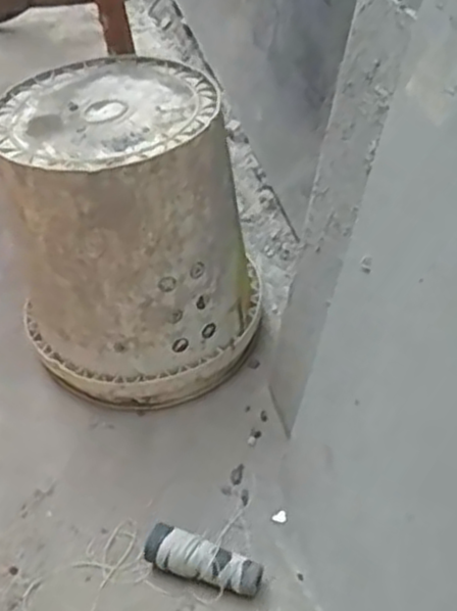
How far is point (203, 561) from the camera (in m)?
0.73
